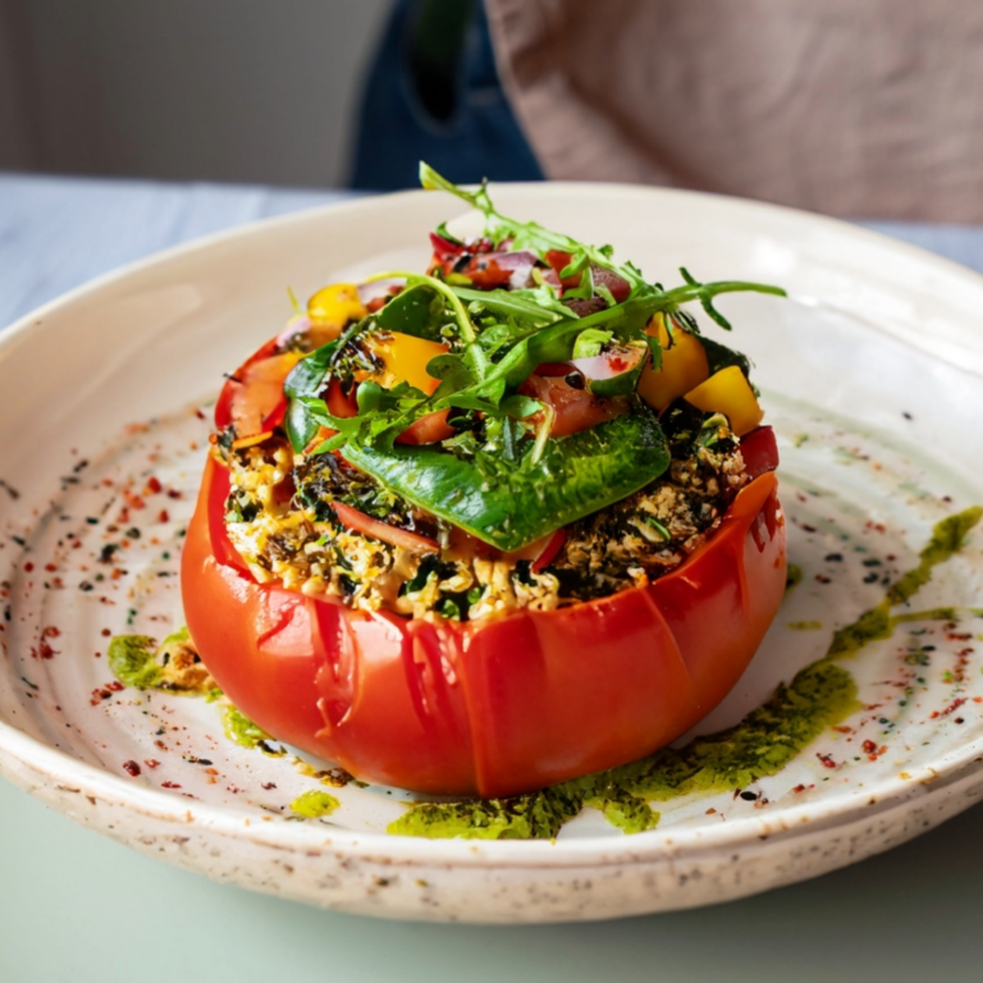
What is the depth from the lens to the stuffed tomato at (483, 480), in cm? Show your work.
Edges: (428, 165), (428, 791)
True size parallel to the image plane ≈ 10.3 cm
Size in the image = 791 − 165 = 626 px
Focal length ≈ 2200 px
Depth = focal length × true size / size in the image = 2200 × 10.3 / 626 = 36.2 cm
